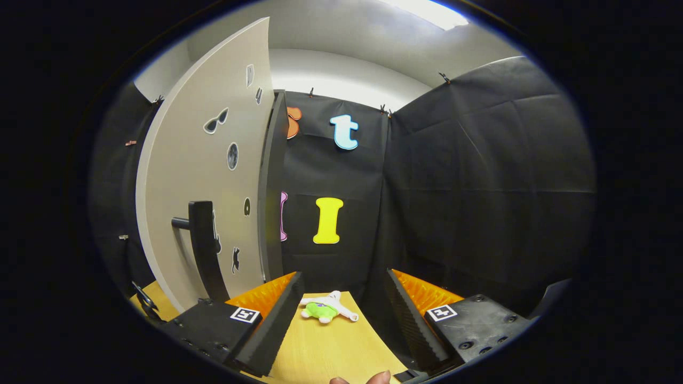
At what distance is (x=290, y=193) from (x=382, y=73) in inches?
53.64

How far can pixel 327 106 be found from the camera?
90.2 cm

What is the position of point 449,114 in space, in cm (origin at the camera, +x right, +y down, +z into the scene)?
(46.9, -40.9, 56.7)

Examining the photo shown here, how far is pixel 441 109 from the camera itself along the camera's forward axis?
0.606 m

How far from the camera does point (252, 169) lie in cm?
30.5

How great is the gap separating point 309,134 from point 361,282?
1141 mm

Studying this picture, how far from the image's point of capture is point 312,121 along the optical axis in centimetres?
87.1

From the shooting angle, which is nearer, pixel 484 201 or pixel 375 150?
pixel 484 201

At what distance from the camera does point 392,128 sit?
3.318 feet

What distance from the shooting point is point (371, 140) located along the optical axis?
1.021 metres

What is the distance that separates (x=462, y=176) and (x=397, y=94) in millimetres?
1068

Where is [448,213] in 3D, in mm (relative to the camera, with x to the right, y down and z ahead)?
(427, 80, 595)

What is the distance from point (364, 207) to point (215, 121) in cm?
95.4

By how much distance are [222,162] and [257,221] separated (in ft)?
0.761

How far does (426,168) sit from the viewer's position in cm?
73.4

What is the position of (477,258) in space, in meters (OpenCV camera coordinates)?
(0.474, 0.250, 0.423)

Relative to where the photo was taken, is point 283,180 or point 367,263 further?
point 367,263

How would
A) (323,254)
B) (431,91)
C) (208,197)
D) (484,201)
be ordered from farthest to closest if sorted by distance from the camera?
(323,254) > (431,91) > (484,201) > (208,197)

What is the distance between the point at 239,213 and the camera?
0.245 metres

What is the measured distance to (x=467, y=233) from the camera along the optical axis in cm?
49.2

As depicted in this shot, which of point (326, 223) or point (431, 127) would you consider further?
point (326, 223)

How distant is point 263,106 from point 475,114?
0.712 meters

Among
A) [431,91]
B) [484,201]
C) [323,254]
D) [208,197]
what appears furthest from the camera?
[323,254]
